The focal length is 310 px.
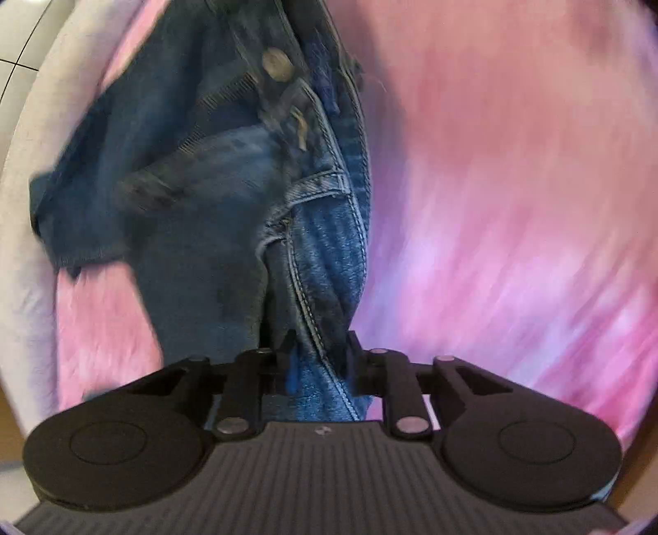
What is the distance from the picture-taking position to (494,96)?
138 millimetres

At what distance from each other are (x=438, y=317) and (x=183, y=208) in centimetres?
17.0

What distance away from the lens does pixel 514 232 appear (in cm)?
14.7

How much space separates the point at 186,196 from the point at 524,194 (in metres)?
0.203

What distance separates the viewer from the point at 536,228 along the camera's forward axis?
0.142 metres

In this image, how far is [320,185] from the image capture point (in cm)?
12.8

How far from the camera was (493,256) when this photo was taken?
0.154 m

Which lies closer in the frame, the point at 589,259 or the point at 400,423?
the point at 400,423

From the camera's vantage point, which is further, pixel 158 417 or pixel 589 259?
pixel 589 259

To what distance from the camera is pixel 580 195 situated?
12.9 cm

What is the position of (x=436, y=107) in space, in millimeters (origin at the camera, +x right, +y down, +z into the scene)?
(62, -97, 151)

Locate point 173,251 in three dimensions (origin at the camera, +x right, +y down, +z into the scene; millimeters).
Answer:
(-103, -16, 184)

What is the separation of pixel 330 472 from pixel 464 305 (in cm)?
13.9

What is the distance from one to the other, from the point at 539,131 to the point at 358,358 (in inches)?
6.31

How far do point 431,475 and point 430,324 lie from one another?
13.1 cm

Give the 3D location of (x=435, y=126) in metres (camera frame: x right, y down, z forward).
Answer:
(0.061, -0.085, 0.154)

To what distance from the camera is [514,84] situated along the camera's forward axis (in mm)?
131

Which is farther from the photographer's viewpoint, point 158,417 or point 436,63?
point 436,63

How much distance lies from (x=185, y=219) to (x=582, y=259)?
0.795 feet

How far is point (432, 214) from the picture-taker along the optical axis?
6.39 inches

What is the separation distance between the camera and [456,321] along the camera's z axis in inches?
6.45
